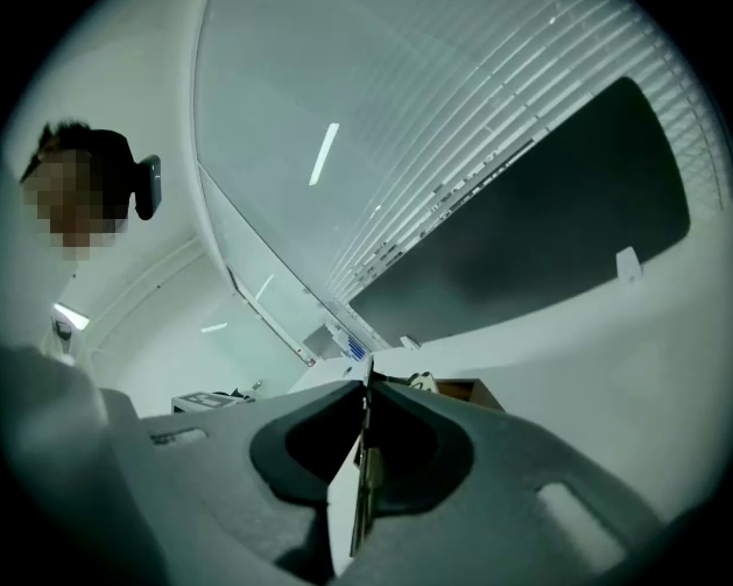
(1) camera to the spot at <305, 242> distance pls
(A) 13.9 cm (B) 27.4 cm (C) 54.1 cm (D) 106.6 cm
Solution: C
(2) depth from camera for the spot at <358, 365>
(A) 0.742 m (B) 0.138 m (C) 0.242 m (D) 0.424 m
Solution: A
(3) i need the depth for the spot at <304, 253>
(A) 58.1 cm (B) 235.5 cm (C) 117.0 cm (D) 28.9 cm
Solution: A
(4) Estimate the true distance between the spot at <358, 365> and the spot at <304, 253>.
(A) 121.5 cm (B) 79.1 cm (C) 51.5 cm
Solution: C
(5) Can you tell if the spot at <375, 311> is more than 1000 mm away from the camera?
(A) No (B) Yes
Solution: A
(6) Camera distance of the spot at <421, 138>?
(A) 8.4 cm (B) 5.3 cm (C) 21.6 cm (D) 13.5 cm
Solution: C
